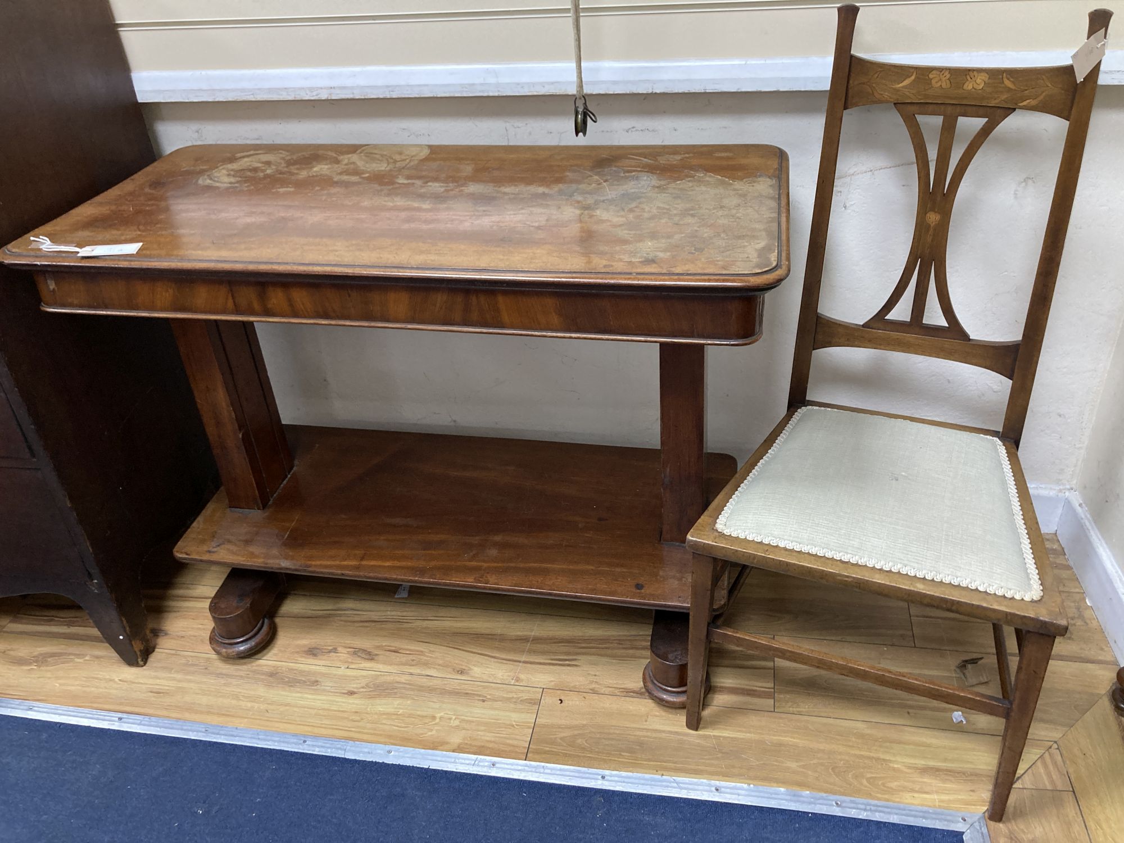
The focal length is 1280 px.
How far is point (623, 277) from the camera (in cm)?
151.3
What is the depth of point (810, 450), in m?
1.793
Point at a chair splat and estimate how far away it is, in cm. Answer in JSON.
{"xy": [935, 216], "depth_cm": 178.4}
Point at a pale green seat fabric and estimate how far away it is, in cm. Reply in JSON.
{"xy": [890, 501], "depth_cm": 168.2}
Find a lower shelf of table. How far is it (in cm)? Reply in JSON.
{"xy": [463, 517], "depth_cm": 205.3}
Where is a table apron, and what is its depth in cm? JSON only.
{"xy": [418, 306], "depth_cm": 159.9}
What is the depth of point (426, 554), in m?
1.990
